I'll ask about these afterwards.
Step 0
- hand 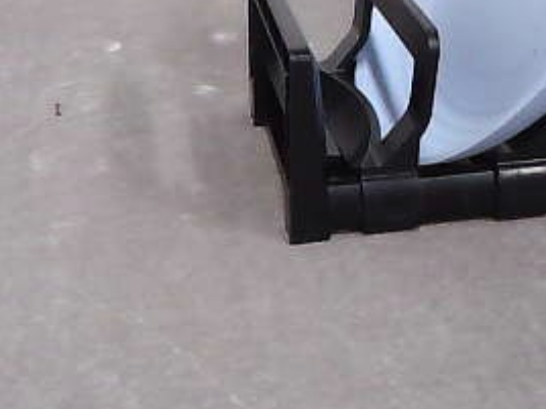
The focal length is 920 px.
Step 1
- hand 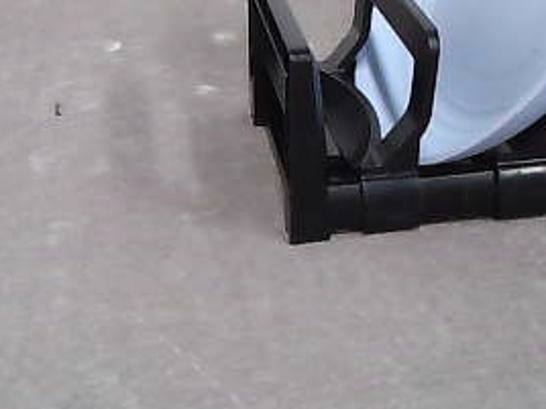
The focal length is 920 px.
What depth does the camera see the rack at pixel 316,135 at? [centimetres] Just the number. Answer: 34.9
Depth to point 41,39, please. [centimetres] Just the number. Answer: 54.7
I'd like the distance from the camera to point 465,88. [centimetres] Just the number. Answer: 39.5
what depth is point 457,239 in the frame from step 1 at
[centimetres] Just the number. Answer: 36.4
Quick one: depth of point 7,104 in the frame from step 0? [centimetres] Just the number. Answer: 47.4
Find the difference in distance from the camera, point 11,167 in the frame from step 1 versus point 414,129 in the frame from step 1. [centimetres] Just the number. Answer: 5.7
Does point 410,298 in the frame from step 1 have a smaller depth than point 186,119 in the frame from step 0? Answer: Yep
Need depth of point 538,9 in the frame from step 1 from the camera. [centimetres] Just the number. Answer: 36.9
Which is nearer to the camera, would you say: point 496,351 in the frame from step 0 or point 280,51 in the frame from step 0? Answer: point 496,351 in the frame from step 0
